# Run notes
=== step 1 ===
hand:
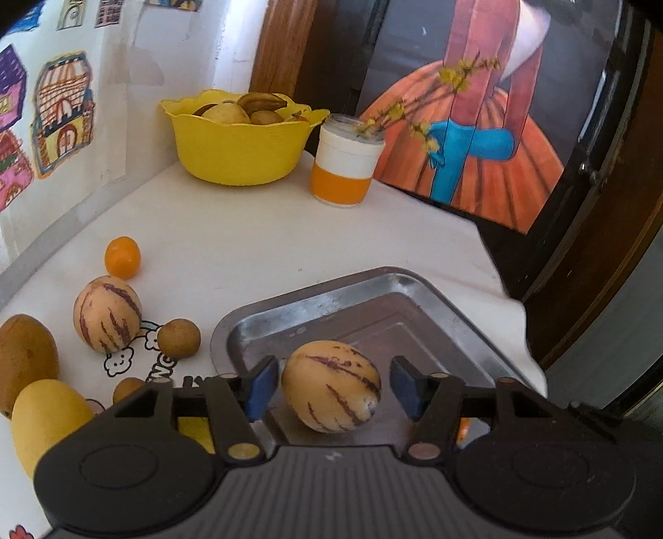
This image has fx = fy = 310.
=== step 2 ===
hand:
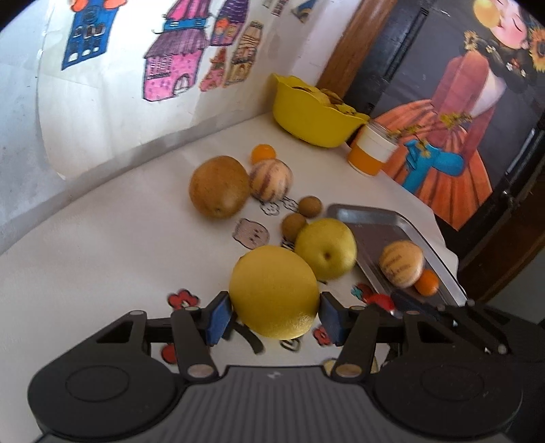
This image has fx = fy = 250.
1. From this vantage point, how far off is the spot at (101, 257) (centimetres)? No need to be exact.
around 14 centimetres
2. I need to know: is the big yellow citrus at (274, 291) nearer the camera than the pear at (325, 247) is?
yes
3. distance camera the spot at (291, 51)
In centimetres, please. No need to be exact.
around 44 centimetres
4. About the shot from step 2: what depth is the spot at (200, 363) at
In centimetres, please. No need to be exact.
around 6 centimetres
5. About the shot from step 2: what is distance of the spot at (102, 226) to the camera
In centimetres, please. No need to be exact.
around 15 centimetres
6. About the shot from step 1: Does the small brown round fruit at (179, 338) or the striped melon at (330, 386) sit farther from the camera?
the small brown round fruit
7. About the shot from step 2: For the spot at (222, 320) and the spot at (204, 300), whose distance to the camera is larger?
the spot at (204, 300)
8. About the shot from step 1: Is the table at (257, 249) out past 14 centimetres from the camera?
yes
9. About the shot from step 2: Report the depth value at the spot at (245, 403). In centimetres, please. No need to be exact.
around 5 centimetres
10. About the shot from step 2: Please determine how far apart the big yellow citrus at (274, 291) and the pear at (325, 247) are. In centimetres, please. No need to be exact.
around 8 centimetres
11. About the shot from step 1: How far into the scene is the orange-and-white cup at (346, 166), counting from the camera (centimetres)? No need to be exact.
around 35 centimetres
